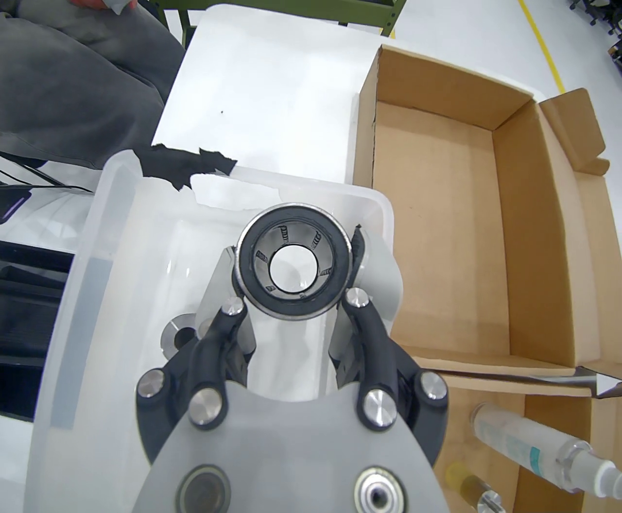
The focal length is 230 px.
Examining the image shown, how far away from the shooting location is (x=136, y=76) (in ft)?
1.201

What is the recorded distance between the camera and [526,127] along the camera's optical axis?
0.268m

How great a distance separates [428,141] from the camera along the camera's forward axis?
299 mm

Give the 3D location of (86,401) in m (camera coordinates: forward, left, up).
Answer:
(0.192, 0.193, -0.138)

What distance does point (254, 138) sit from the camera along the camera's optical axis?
0.275 m

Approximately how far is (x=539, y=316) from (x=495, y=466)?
167 mm

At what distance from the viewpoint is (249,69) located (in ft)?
0.974

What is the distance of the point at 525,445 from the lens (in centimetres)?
16.6

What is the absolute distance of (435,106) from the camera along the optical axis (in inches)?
11.70

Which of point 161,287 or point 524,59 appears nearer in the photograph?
point 161,287

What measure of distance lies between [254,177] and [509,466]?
393 mm

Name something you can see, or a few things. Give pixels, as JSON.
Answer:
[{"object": "cylindrical bearing", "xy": [295, 221]}]

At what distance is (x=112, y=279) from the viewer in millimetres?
219

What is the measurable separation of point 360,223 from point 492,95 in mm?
267

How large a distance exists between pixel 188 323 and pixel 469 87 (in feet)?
1.305

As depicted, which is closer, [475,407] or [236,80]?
[475,407]

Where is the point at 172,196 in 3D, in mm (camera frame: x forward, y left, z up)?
(214, 121, 48)

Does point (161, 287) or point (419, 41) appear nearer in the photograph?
point (161, 287)
